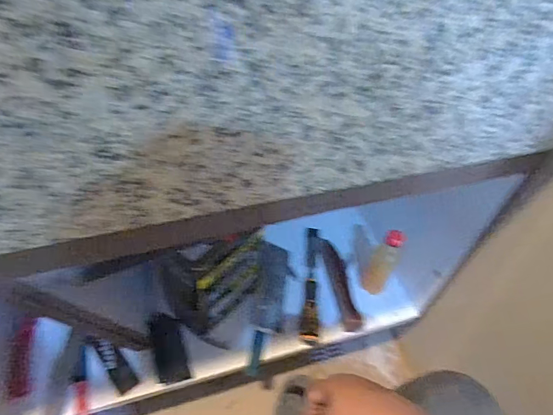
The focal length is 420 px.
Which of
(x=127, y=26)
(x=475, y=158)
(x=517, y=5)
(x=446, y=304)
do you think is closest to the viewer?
(x=127, y=26)

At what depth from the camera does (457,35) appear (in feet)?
0.970

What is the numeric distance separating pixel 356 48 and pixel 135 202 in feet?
0.643

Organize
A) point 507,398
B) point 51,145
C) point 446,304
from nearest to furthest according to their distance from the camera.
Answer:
1. point 51,145
2. point 507,398
3. point 446,304

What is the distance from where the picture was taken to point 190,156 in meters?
0.305

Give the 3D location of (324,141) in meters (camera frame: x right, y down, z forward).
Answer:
(0.039, -0.053, 0.336)

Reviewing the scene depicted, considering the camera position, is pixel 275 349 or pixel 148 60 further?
pixel 275 349

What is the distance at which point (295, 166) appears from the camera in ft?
1.138

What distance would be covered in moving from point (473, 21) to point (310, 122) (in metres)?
0.132

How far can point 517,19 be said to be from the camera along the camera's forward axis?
303mm

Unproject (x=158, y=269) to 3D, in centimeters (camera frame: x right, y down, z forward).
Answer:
(-20.9, 10.9, 73.5)

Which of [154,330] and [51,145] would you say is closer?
[51,145]

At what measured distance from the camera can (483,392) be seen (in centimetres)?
45.8

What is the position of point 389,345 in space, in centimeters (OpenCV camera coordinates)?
(26.8, 32.5, 98.6)

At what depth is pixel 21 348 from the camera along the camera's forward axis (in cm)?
74.1

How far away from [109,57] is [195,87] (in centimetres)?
5.2

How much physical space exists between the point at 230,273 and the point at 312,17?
516mm

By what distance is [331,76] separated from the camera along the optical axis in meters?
0.287

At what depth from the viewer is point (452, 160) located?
41.7cm

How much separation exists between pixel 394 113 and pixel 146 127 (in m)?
0.194

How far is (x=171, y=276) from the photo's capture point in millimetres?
757

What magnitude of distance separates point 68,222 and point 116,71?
13.4 cm

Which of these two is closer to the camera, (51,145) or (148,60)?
(148,60)
